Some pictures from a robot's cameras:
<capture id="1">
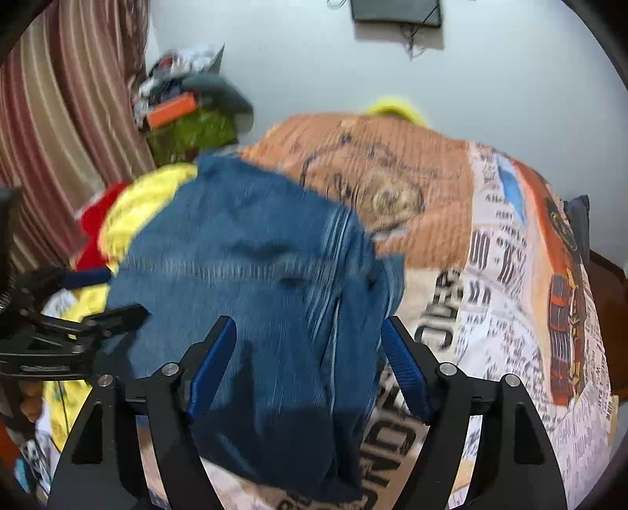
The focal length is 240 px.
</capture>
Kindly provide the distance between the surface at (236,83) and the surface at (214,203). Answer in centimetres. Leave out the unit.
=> 144.8
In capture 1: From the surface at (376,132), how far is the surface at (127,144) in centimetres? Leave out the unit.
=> 151.2
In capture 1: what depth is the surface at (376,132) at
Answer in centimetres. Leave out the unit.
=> 43.3
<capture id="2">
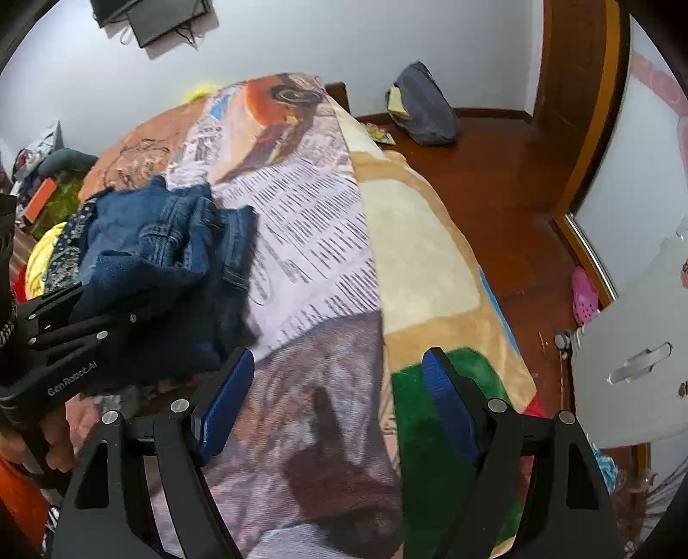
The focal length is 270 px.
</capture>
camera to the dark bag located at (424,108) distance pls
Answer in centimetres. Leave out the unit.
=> 104.1
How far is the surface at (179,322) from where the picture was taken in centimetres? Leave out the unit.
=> 15.7
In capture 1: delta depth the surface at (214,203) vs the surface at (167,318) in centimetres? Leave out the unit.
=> 5.7
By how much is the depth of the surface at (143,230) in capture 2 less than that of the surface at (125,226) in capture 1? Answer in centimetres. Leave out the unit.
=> 15.2
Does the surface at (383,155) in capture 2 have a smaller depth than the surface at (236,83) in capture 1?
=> Yep
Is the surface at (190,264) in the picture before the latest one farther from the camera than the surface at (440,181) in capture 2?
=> Nope
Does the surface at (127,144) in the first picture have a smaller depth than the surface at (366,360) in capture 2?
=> Nope
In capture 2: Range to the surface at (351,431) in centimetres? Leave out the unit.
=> 14.8
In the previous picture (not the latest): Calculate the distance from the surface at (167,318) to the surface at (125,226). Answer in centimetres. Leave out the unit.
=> 32.7
